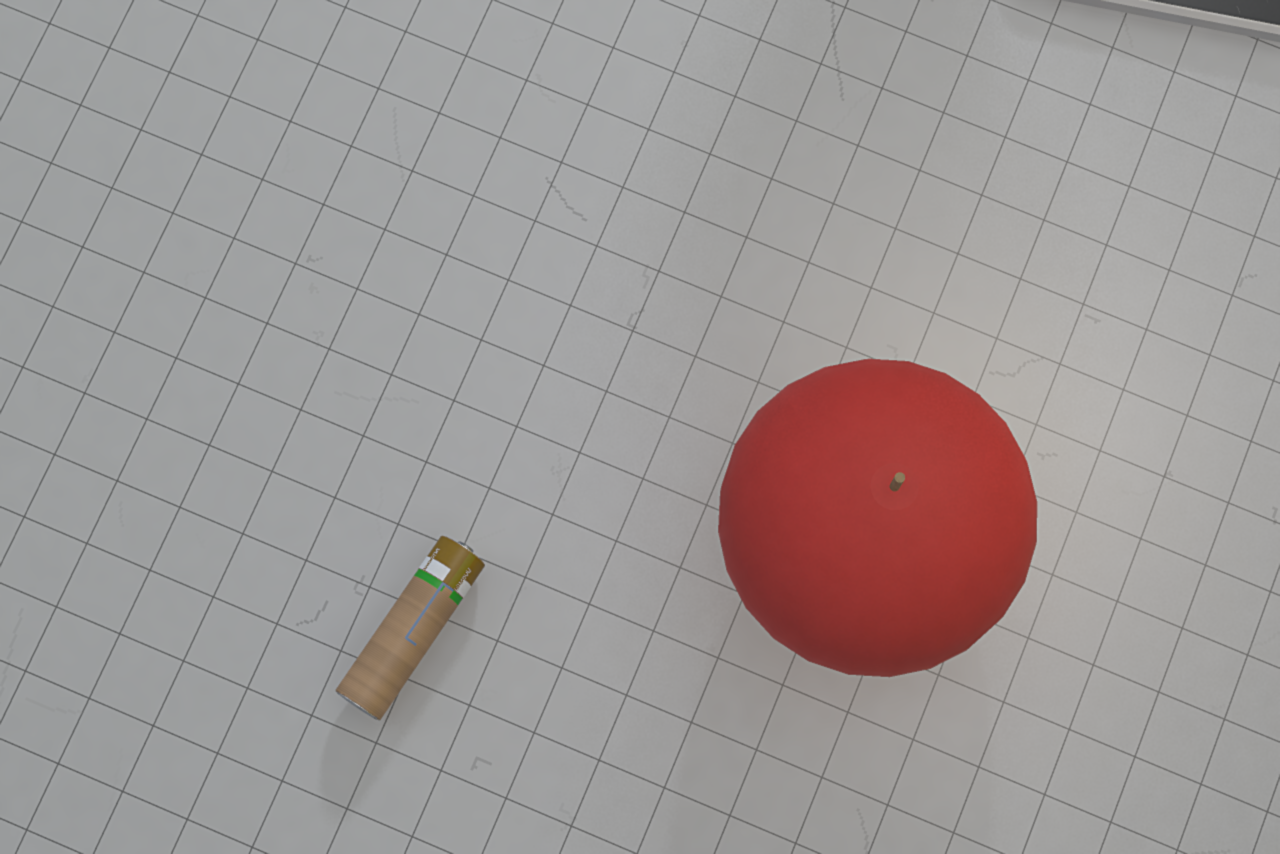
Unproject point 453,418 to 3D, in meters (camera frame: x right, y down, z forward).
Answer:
(-0.051, -0.002, 0.664)

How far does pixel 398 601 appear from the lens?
640mm

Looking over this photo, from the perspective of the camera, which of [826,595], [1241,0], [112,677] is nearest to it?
[826,595]

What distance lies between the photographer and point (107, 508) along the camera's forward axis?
656mm

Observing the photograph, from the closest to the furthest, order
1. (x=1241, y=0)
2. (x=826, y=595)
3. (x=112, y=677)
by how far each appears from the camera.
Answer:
1. (x=826, y=595)
2. (x=112, y=677)
3. (x=1241, y=0)

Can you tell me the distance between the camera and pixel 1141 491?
663mm

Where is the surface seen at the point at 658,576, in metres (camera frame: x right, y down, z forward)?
(0.005, 0.040, 0.654)

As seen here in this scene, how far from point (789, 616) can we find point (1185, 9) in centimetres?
22.1

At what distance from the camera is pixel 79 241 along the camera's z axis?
673 mm

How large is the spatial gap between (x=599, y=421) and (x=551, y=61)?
0.11 metres

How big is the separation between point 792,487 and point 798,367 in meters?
0.09

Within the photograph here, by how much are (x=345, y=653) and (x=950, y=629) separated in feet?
0.54

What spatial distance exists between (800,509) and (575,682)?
9.4cm

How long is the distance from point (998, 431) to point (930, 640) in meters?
0.06

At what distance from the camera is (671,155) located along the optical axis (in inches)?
26.87

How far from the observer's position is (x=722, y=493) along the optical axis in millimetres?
616

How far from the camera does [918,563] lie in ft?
1.92

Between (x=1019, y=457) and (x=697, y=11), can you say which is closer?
(x=1019, y=457)

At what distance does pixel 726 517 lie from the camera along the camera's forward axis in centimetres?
61.0

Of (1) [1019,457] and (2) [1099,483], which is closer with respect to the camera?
(1) [1019,457]

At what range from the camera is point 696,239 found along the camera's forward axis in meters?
0.68

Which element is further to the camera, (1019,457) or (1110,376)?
(1110,376)

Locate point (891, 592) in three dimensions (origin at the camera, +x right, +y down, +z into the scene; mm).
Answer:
(61, 40, 585)
